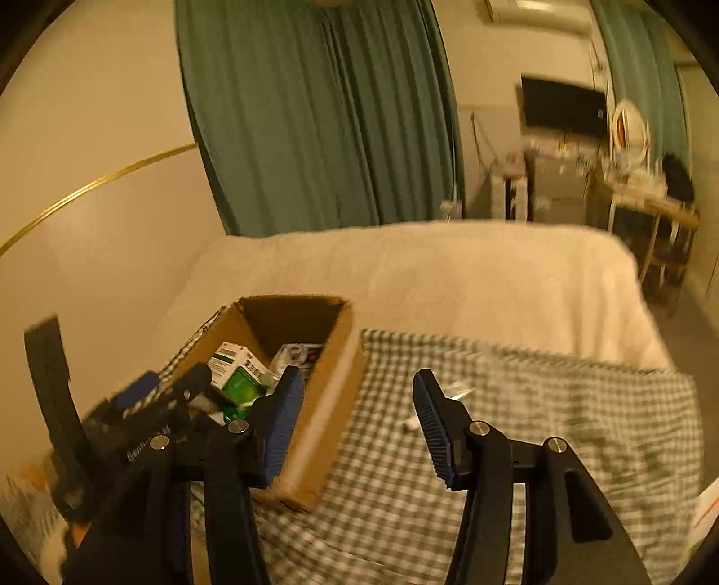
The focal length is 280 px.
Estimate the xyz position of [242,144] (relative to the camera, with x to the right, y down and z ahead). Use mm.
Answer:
(-547, -746, 1081)

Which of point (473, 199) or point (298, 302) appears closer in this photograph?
point (298, 302)

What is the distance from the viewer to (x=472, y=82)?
57.42 inches

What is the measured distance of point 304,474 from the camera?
24.7 cm

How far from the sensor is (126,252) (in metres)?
0.678

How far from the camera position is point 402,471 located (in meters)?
0.310

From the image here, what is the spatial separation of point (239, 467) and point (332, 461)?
0.311 m

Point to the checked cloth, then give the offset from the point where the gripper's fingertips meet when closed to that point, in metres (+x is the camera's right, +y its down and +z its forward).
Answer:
(562, 428), offset (0.296, 0.147, 0.161)

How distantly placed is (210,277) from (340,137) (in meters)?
1.600

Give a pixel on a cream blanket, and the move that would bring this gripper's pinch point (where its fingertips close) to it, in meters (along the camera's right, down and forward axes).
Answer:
(450, 279), offset (0.182, -0.081, 0.400)

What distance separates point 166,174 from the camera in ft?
2.542

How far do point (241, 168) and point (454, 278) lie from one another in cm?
110.1

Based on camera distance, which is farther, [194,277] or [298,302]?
[194,277]

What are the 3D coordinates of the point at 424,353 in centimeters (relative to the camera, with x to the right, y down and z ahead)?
(11.3, 8.7, 45.3)

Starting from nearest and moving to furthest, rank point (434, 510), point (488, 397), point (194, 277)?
1. point (434, 510)
2. point (488, 397)
3. point (194, 277)

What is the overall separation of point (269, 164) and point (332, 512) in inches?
57.66

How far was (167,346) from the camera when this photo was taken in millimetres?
643

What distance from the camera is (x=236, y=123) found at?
3.314 ft

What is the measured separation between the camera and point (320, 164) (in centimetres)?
167.4
